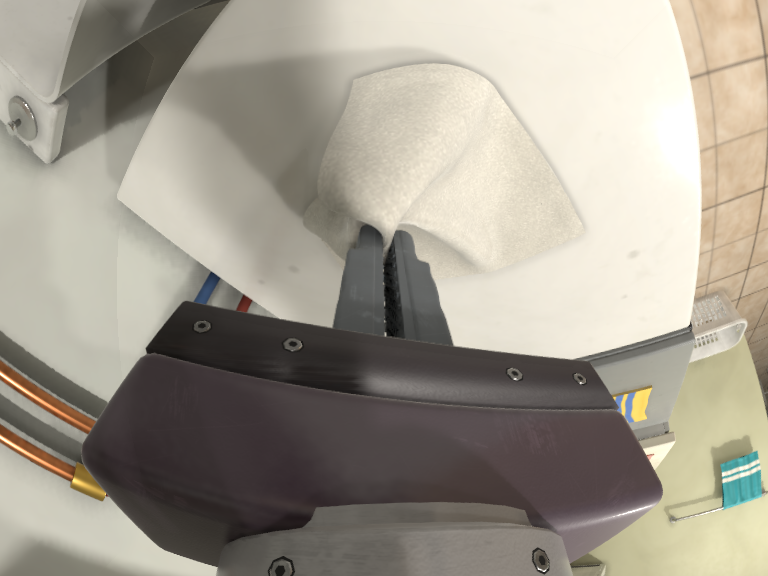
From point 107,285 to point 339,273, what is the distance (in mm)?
302

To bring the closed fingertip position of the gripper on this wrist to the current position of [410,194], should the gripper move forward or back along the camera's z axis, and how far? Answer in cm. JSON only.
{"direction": "back", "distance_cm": 2.9}

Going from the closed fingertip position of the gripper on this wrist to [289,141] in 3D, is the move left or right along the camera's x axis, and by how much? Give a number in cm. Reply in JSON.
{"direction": "left", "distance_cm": 7.6}

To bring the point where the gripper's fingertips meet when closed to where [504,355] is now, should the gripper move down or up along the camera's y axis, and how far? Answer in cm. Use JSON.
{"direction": "down", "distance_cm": 3.9}

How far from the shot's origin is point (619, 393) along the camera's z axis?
565 mm

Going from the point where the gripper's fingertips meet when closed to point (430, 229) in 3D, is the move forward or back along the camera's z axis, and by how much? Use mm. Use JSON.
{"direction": "forward", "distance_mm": 22}

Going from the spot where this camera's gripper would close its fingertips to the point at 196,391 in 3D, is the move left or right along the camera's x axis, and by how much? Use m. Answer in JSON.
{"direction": "left", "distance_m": 0.031}

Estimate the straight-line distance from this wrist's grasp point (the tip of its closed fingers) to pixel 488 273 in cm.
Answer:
19.5

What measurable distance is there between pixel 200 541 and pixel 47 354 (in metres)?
0.403

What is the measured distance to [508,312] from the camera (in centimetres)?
39.6

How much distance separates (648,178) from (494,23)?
0.588ft

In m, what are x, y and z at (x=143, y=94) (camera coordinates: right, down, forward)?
(-0.407, -0.327, 0.408)

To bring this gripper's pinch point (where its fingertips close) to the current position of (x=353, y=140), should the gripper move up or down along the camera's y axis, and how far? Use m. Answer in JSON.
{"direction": "up", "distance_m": 0.053}

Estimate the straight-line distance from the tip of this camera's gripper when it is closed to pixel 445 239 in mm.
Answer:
65

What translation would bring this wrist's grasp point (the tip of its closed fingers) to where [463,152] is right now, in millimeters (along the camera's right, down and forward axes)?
(49, -60, 6)

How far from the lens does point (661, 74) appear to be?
0.147 meters

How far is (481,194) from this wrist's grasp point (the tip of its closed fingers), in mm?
112

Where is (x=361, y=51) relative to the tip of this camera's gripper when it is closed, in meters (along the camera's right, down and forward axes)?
(-0.014, -0.134, 0.003)

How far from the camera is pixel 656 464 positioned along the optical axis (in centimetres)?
108.1

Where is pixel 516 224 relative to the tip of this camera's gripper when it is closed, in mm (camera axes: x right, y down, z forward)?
(118, -34, 98)
